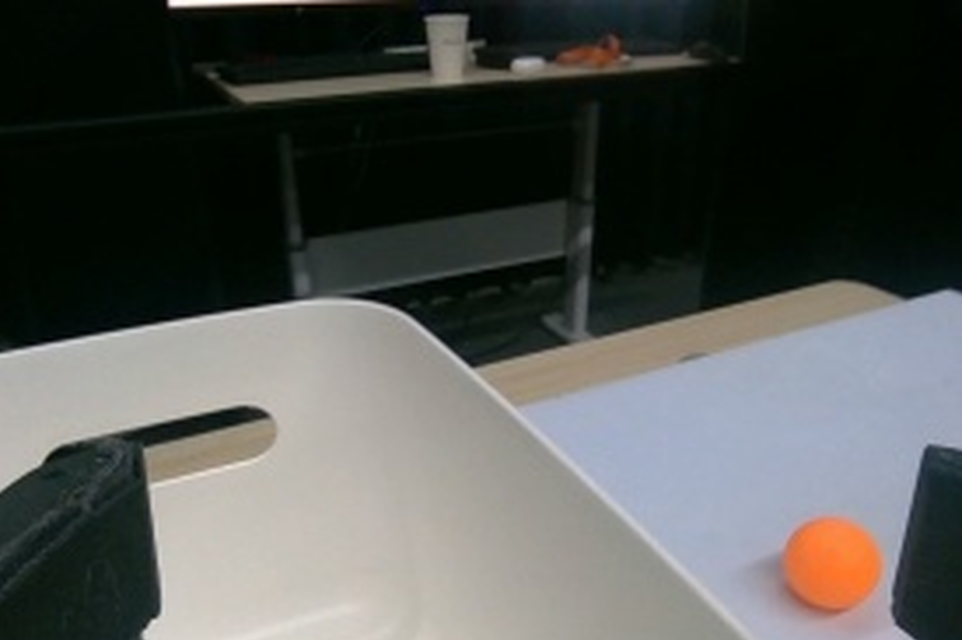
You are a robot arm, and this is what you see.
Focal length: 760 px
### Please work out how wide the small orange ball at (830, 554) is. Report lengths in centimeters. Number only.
3.9

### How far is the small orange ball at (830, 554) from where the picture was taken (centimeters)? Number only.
32.9

